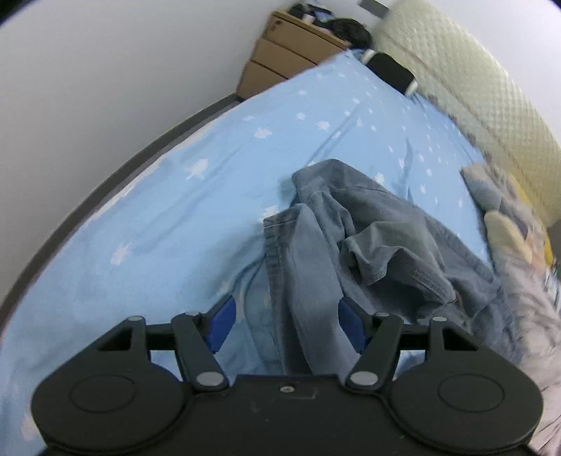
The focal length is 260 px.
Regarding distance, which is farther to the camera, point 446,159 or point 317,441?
point 446,159

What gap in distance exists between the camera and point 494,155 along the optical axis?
1.165 metres

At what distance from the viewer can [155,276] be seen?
0.903 feet

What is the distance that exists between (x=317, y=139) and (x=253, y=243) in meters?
0.294

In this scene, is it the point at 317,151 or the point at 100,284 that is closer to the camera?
the point at 100,284

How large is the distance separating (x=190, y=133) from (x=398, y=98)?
3.225 ft

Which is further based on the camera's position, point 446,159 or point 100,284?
point 446,159

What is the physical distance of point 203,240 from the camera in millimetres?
320

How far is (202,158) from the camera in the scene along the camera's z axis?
1.242ft

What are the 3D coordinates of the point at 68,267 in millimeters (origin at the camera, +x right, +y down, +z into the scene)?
(-267, 36, 234)

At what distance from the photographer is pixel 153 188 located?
32.4cm

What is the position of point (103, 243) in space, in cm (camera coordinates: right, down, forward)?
(-22.9, 0.8, 26.5)

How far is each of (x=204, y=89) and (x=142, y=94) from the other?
0.400 metres

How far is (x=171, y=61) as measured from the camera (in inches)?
27.13

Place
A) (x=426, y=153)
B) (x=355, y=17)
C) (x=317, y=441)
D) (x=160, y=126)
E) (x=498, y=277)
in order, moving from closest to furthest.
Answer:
(x=317, y=441) → (x=498, y=277) → (x=426, y=153) → (x=160, y=126) → (x=355, y=17)

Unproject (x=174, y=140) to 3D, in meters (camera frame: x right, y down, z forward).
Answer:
(-0.534, -0.452, 1.081)

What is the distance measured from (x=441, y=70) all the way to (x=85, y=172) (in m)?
1.713

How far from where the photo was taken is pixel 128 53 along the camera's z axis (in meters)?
0.493

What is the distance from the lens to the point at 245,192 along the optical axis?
1.248ft

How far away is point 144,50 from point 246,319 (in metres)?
0.792

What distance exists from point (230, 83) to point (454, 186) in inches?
45.79

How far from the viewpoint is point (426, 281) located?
25.9 cm

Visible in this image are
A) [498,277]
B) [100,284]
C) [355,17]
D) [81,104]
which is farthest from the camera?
[355,17]
